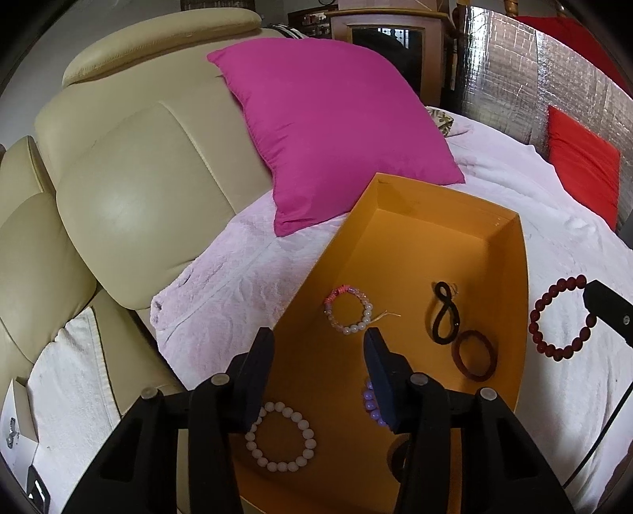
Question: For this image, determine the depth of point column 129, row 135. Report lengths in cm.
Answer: About 24 cm

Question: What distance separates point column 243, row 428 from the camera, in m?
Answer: About 0.06 m

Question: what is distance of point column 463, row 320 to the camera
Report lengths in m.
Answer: About 0.21 m

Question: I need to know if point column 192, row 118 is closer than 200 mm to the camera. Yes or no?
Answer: No

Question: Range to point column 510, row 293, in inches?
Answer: About 8 in

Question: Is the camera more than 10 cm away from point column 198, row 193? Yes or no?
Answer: Yes

